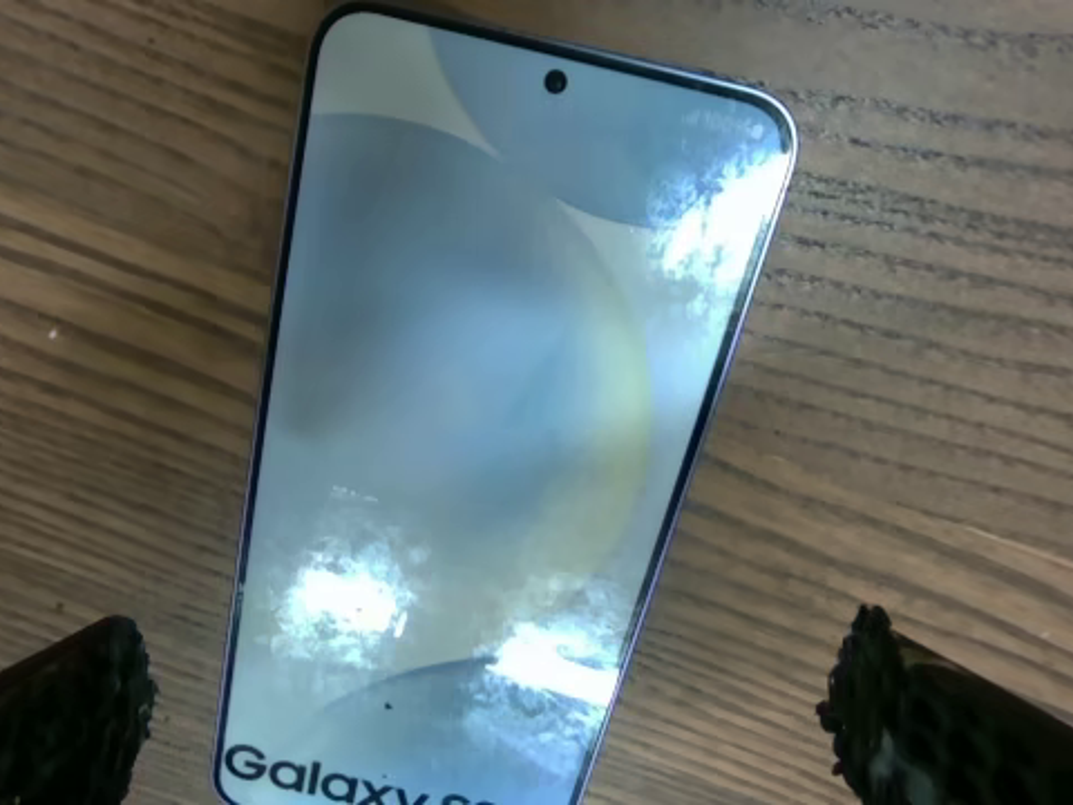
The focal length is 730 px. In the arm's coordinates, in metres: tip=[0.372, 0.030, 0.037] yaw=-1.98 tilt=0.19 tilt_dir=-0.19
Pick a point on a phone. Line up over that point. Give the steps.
Phone: at (539, 182)
Spot straight below the gripper: (508, 542)
Offset right in the picture ≈ 0.004 m
Offset up in the picture ≈ 0.062 m
Picture right, in the arm's axes = (cos(yaw), sin(yaw)) = (cos(-1.98), sin(-1.98)) = (-0.398, -0.917)
Picture up, in the arm's axes = (-sin(yaw), cos(yaw)) = (0.917, -0.398)
Move = offset right × picture right + offset up × picture up = 0.004 × (-0.398, -0.917) + 0.062 × (0.917, -0.398) = (0.055, -0.028) m
New position = tip + move = (0.372, 0.030) + (0.055, -0.028) = (0.427, 0.002) m
Distance to move = √(0.055² + (-0.028)²) = 0.062 m
Lined up already (within 0.02 m)? 0.062 ≥ 0.02, so no
